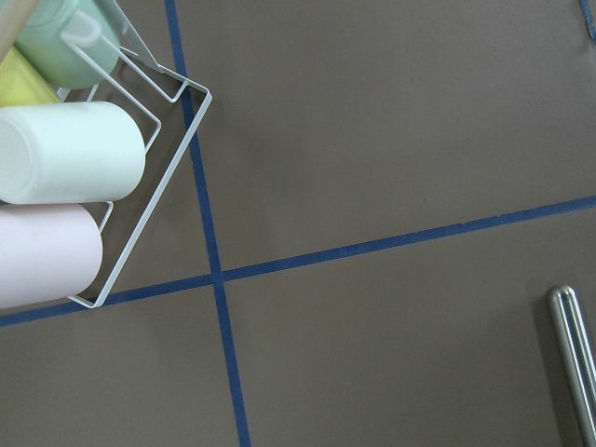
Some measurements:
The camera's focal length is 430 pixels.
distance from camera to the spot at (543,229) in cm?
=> 40.2
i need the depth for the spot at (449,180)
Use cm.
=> 40.8
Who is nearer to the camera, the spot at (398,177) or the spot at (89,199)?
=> spot at (89,199)
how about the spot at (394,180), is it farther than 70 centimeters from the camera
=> No.
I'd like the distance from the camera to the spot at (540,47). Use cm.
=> 42.0
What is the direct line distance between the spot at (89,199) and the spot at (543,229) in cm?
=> 38.8
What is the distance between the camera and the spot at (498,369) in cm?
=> 39.0
